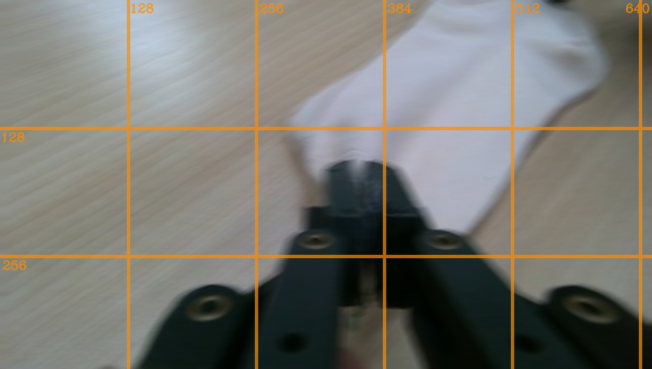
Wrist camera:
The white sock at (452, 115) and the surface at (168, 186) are 12.2 cm apart.
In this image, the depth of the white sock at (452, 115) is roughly 14.7 cm.
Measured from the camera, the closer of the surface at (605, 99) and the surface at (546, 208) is the surface at (546, 208).
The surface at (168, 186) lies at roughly 12.8 cm from the camera.
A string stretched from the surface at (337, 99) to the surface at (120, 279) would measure 10.0 cm.
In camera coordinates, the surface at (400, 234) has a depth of 7.9 cm.
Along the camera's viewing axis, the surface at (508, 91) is 16.4 cm out.
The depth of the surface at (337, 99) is 13.2 cm.
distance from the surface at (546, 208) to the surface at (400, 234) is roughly 9.6 cm
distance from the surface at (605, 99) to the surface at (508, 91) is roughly 6.0 cm
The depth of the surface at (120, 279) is 10.9 cm.
